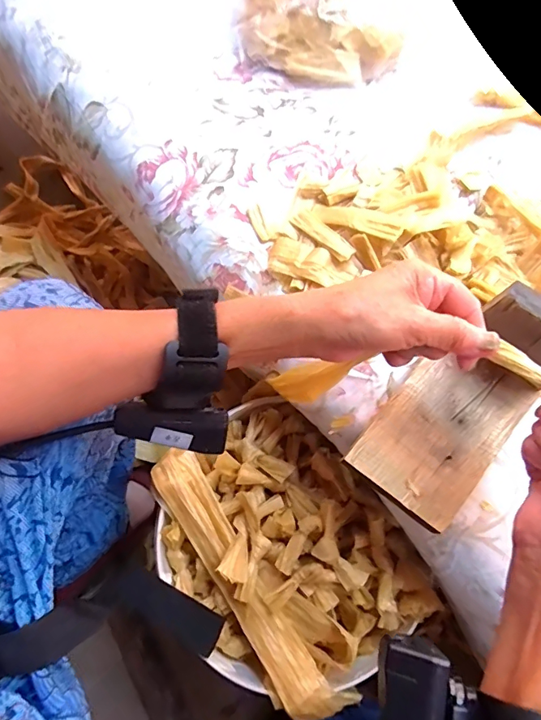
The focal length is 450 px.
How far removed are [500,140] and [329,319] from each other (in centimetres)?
32.5

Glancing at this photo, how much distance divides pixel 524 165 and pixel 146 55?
39.7 cm

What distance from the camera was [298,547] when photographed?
39.3 centimetres

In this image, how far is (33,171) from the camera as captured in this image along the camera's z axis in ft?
2.72

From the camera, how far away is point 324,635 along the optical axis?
38.9 cm

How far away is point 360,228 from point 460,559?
0.27 m

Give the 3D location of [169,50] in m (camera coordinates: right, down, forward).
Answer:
(-0.107, -0.331, 0.485)

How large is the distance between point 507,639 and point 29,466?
0.29 metres

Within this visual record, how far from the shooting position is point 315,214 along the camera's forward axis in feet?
1.32

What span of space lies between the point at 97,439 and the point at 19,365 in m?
0.12

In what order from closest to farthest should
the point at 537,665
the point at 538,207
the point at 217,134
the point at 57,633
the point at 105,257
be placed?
1. the point at 537,665
2. the point at 57,633
3. the point at 538,207
4. the point at 217,134
5. the point at 105,257

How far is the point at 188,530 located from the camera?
0.41m

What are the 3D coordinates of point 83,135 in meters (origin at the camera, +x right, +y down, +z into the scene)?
(-0.194, -0.234, 0.474)

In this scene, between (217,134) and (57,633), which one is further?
(217,134)

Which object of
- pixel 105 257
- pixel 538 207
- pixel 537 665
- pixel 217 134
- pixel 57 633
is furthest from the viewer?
pixel 105 257

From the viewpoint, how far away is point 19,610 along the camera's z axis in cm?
29.6

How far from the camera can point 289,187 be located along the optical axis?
1.373 ft

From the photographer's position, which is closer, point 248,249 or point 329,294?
point 329,294

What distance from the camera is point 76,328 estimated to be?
0.25m

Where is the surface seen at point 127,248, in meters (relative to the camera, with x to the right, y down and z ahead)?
(-0.236, -0.186, 0.754)

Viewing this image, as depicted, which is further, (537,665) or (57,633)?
(57,633)

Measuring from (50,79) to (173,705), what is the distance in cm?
76.0

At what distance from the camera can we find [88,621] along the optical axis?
1.051 feet
